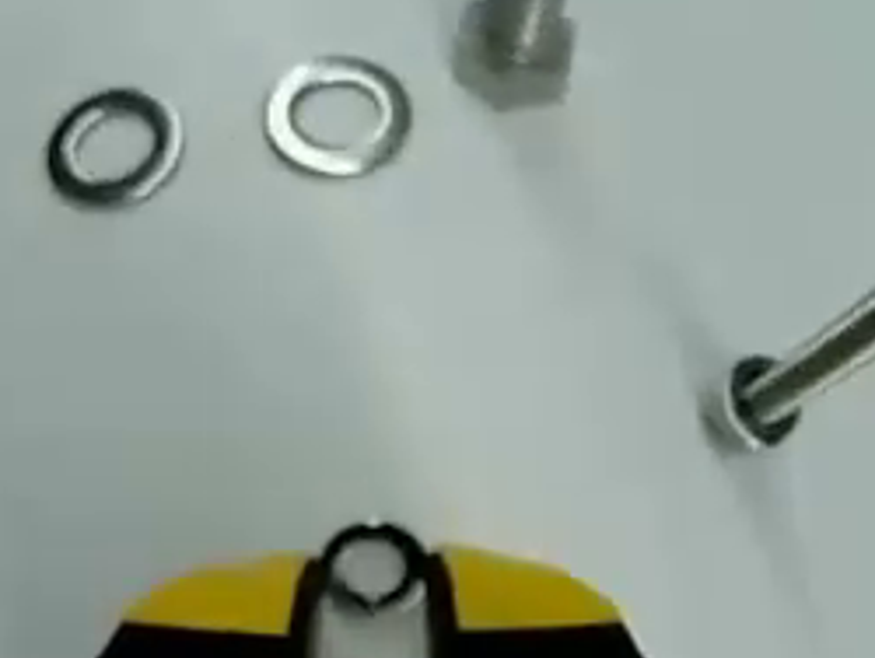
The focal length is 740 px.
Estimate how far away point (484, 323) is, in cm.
15.4
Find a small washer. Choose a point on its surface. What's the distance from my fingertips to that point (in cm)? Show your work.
Where the fingertips would meet: at (366, 568), depth ≈ 12.5 cm
Small washer: at (330, 71), depth ≈ 19.0 cm
Ahead = object depth − fingertip depth = 19.0 − 12.5 = 6.5 cm
Right of the fingertips ≈ -0.8 cm
Down from the fingertips ≈ -10.3 cm
Straight-line distance = √(ahead² + right² + down²) = √(6.5² + (-0.8)² + (-10.3)²) = 12.2 cm
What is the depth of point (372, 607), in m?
0.122
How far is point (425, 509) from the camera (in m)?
0.135
